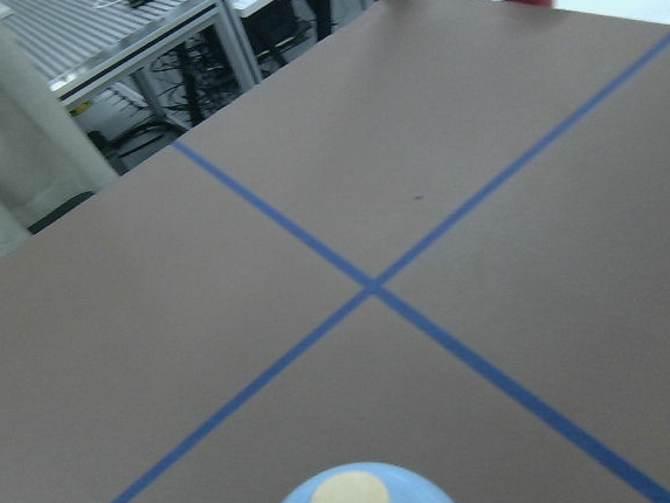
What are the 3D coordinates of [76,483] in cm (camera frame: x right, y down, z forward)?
(-18.8, 16.9, 38.8)

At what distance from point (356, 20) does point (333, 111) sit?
225mm

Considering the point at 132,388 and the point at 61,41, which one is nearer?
the point at 132,388

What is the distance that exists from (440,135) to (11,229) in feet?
3.106

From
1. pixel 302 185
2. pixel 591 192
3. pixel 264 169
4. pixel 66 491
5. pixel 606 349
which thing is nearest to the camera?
pixel 606 349

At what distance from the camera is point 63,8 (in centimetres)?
143.4

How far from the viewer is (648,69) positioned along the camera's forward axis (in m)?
0.505

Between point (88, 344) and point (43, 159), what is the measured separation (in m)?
0.778

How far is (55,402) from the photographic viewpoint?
0.450 m

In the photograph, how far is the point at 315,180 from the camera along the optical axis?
548 millimetres

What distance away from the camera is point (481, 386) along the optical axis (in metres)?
0.345

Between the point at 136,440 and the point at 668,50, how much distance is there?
1.892 ft

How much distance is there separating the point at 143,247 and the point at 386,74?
1.124ft

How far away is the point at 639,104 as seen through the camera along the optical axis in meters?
0.477

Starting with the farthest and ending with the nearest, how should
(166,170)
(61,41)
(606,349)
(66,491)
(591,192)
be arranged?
(61,41)
(166,170)
(591,192)
(66,491)
(606,349)

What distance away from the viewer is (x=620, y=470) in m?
0.288

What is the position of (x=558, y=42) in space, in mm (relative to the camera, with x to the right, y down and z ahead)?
(236, -220, 581)

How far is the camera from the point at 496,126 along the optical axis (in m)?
0.516

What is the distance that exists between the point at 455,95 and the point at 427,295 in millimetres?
263

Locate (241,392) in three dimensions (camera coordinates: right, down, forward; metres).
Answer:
(-0.069, 0.104, 0.398)

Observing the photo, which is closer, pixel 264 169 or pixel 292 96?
pixel 264 169

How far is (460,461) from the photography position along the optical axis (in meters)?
0.317

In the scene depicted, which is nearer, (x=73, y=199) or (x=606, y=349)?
(x=606, y=349)
